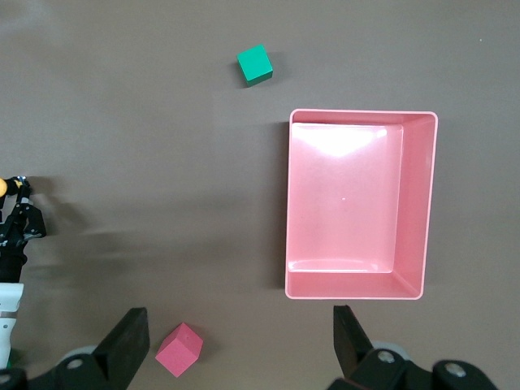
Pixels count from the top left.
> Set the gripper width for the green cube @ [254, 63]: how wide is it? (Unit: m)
0.052 m.
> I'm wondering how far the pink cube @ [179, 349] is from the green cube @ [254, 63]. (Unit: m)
0.549 m.
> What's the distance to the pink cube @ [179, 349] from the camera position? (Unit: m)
0.601 m.
